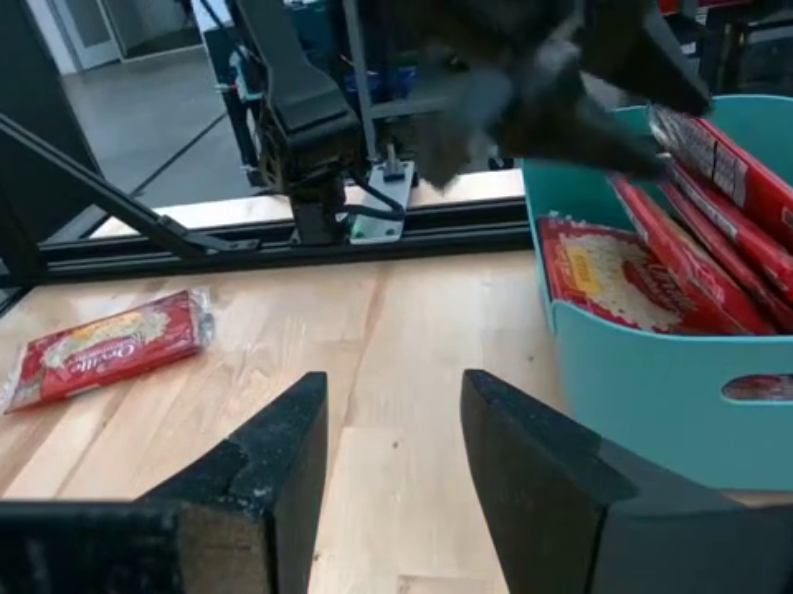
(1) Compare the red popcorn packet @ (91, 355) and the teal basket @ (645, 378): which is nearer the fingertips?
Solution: the teal basket
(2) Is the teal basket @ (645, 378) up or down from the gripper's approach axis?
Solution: down
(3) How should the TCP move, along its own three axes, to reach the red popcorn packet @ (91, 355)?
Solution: left 22.7 cm; down 15.1 cm; forward 31.6 cm
